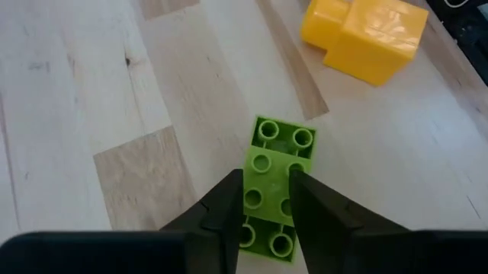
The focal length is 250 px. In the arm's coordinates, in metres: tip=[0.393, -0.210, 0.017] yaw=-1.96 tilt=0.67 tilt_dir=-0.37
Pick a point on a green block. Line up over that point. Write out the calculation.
Green block: pixel (276, 179)
Where the gripper would land: (268, 182)
Error right in the picture ≈ 0.003 m
Error up in the picture ≈ 0.001 m
Picture right, in the arm's axes = (cos(yaw), sin(yaw)) = (cos(-1.96), sin(-1.96)) = (-0.379, -0.925)
Picture up, in the arm's axes = (-sin(yaw), cos(yaw)) = (0.925, -0.379)
Move = error right · picture right + error up · picture up = 0.003 · (-0.379, -0.925) + 0.001 · (0.925, -0.379) = (0.000, -0.003) m
Target = tip + move = (0.393, -0.210) + (0.000, -0.003) = (0.393, -0.213) m
Length of the move = √(0.000² + (-0.003)²) = 0.003 m
Lined up already (within 0.02 m)? 0.003 < 0.02, so yes
